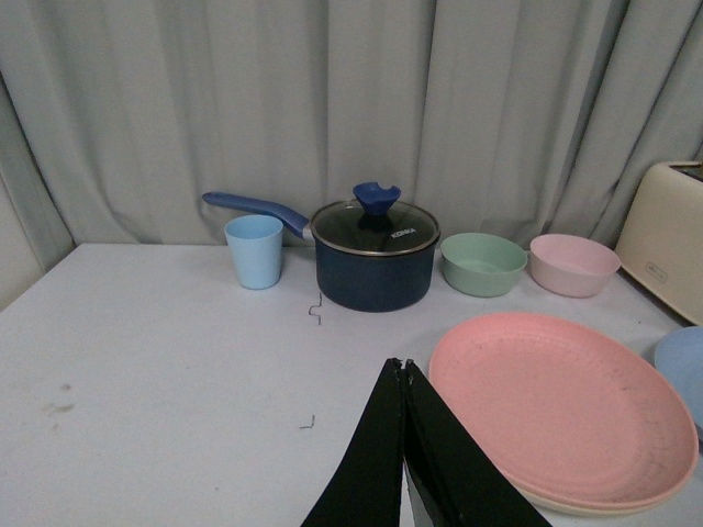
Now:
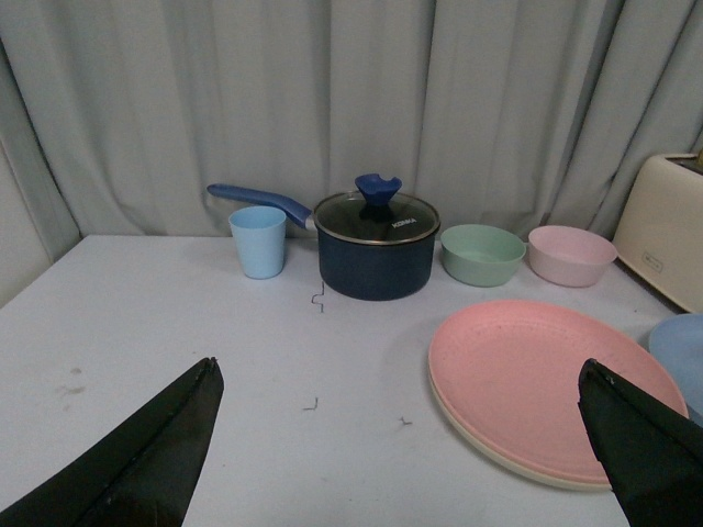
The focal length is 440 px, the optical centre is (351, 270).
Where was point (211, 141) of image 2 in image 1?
[206, 148]
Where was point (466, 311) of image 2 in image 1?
[467, 324]
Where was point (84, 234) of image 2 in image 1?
[77, 242]
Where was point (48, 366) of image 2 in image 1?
[37, 381]
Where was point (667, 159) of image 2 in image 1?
[670, 167]
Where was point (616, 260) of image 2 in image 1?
[620, 270]
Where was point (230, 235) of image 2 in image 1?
[225, 244]
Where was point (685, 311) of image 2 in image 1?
[691, 322]
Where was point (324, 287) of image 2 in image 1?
[322, 297]
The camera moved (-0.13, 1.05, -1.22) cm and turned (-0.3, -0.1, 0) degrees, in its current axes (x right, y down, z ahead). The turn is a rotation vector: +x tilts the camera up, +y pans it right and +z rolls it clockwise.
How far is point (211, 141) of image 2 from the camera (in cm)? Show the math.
In image 1: (206, 148)
Lens distortion: small
Without the rotation = (206, 148) rotated by (0.3, 0.1, 0) degrees = (207, 146)
Parallax in y = 146 - 141 = 5 px, too small to triangulate
Estimated depth ~ 61.4 cm
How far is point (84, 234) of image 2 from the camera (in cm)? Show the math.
In image 1: (77, 242)
Lens distortion: small
Without the rotation = (77, 242) rotated by (0.3, 0.1, 0) degrees = (78, 240)
Parallax in x = 78 - 84 = -6 px, too small to triangulate
Estimated depth ~ 70.9 cm
